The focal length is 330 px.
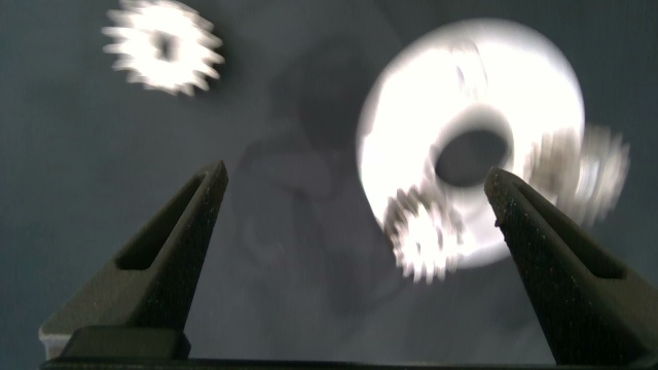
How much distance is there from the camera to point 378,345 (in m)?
0.246

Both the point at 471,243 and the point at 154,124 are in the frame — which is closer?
the point at 154,124

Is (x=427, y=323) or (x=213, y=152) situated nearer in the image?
(x=213, y=152)

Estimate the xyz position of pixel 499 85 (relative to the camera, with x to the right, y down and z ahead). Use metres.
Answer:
(0.097, -0.056, 0.188)

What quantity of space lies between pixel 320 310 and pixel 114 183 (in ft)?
0.509

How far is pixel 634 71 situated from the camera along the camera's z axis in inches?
7.71

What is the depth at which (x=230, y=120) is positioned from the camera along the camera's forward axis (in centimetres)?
19.0

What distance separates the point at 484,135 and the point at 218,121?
0.156m

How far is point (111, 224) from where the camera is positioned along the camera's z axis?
20.5 centimetres

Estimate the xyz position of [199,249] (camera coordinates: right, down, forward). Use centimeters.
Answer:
(-3.9, 2.0, 10.2)

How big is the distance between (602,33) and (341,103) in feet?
0.504

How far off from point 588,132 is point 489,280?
115 millimetres

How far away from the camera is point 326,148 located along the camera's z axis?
198 millimetres

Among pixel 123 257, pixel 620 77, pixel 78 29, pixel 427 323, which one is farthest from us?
pixel 427 323

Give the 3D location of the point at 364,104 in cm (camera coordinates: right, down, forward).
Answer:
(2.0, -4.6, 19.1)

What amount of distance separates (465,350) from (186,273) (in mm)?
239

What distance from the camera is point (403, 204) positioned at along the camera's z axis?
20.5 centimetres

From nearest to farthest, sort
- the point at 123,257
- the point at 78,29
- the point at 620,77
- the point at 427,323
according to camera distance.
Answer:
1. the point at 123,257
2. the point at 78,29
3. the point at 620,77
4. the point at 427,323

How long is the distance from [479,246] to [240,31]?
0.639 feet

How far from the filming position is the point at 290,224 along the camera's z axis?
0.694 ft

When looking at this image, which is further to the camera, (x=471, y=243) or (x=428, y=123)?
(x=471, y=243)

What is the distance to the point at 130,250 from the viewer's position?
80 mm

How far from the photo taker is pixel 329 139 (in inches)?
7.72
